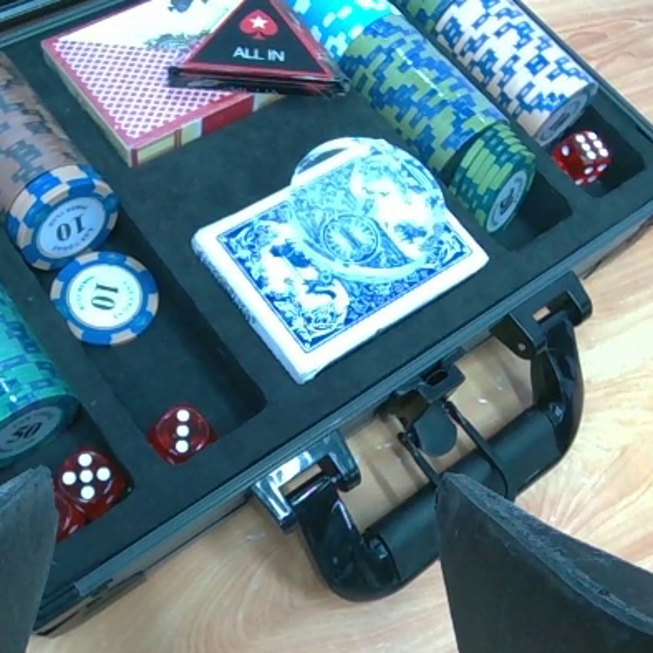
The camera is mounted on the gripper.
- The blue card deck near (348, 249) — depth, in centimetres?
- 25.3 centimetres
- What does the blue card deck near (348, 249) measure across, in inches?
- 2.5 inches
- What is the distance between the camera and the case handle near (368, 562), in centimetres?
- 25.3 centimetres
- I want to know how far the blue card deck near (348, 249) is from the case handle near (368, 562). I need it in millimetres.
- 111 millimetres
